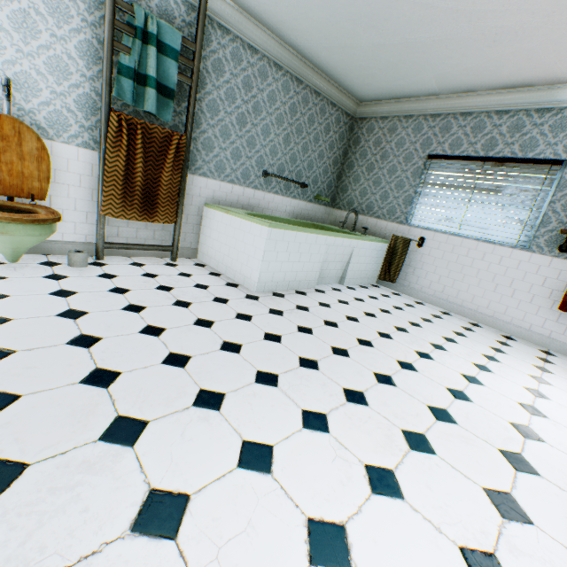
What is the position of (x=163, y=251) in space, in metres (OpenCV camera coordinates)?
(-1.60, -0.43, 3.77)

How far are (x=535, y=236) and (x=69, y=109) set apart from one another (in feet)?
18.8

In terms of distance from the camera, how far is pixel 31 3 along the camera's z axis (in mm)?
2441

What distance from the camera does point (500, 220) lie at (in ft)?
13.4

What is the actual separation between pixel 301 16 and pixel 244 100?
3.79 feet

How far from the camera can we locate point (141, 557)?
84 centimetres

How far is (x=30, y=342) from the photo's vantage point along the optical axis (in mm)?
1648

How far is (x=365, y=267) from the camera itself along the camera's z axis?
16.4 ft

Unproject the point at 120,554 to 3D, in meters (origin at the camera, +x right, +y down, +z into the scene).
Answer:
(-0.48, 0.80, 0.84)

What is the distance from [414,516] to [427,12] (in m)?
4.18

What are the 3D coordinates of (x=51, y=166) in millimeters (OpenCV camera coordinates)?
(-2356, -1185, 2883)

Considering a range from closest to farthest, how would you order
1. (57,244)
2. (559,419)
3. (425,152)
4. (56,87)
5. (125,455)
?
(125,455)
(559,419)
(56,87)
(57,244)
(425,152)

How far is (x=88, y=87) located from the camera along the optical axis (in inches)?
113

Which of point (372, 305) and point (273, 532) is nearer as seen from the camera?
point (273, 532)

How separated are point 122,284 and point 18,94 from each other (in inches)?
76.0

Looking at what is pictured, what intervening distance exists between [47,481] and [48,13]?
145 inches

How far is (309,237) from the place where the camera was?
12.2ft

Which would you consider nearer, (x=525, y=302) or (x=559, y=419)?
(x=559, y=419)

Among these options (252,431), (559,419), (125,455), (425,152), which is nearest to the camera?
(125,455)

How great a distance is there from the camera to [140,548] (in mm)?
857

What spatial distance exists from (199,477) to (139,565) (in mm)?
303

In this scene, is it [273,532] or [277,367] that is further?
[277,367]

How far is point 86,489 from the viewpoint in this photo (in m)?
0.98
